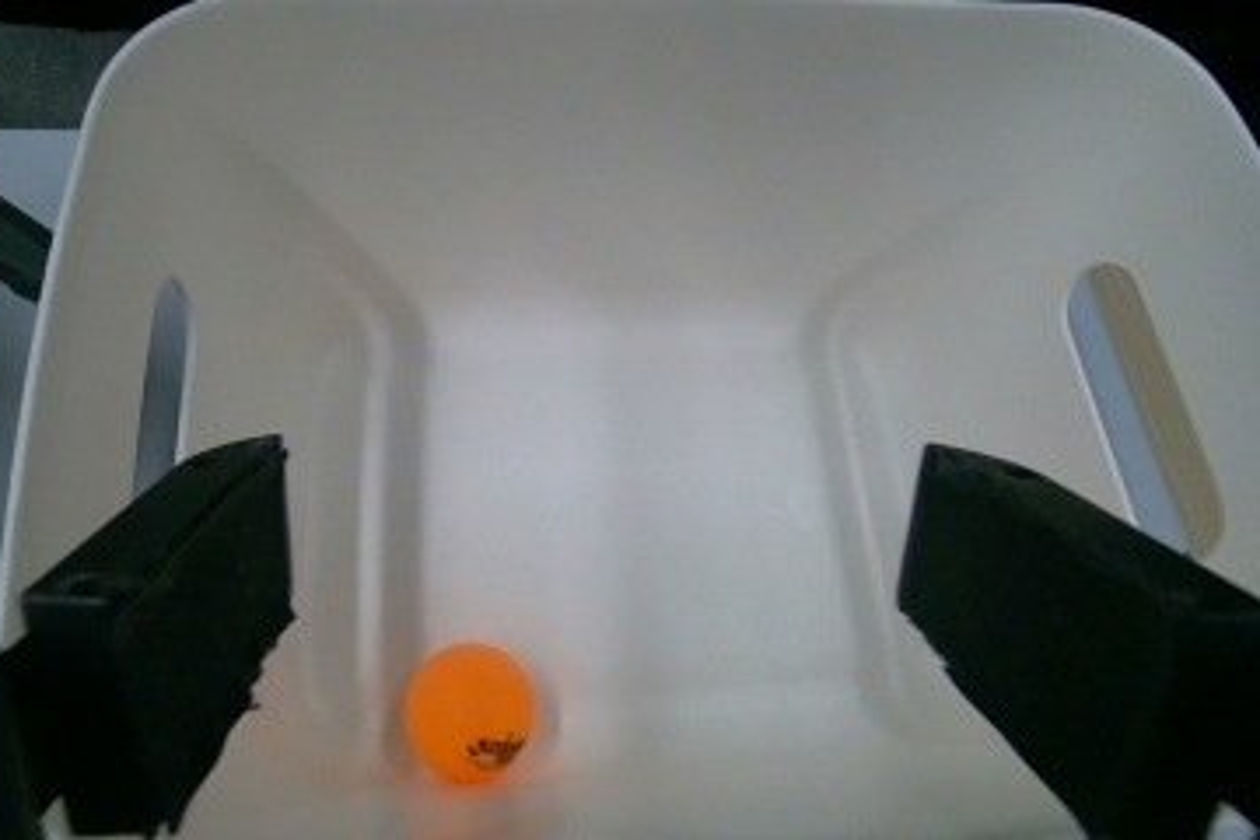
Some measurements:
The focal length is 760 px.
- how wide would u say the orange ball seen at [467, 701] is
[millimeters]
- about 40mm
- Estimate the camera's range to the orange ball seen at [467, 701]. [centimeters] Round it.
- about 23cm
